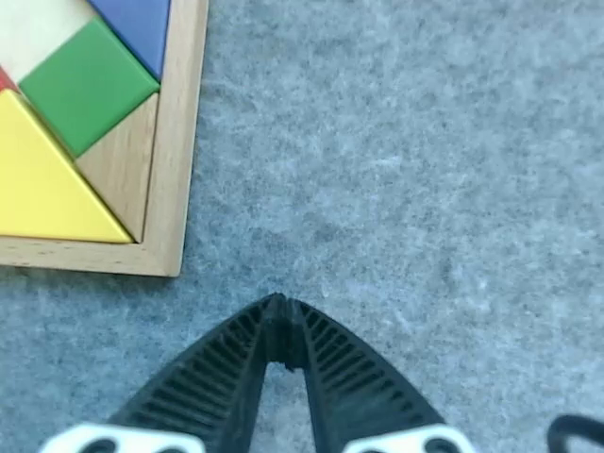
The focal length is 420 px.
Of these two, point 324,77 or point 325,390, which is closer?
point 325,390

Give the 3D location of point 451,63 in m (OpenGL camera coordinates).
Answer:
(0.047, 0.055, -0.143)

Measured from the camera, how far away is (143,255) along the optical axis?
5.19 inches

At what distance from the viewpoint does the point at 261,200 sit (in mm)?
140

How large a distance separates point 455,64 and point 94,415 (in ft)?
0.532

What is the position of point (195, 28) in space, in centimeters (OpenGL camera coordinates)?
(-3.9, 6.5, -14.1)

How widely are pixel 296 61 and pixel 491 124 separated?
6.8 cm

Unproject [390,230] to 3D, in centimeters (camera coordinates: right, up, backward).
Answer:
(2.5, -0.1, -13.7)

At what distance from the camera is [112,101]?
5.39 inches

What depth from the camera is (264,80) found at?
14.6 centimetres

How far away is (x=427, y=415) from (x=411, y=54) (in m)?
0.114

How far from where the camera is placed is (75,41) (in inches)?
5.52

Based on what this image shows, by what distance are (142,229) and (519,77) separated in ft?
0.433

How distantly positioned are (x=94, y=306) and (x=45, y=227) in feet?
0.094

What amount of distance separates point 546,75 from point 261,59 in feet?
0.313

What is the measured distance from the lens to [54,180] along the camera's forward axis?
13.4 centimetres

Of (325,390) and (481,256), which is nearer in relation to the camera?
(325,390)

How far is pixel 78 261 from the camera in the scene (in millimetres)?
132

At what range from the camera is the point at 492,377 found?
0.427 ft

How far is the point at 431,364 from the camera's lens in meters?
0.131

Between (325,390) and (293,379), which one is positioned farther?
(293,379)
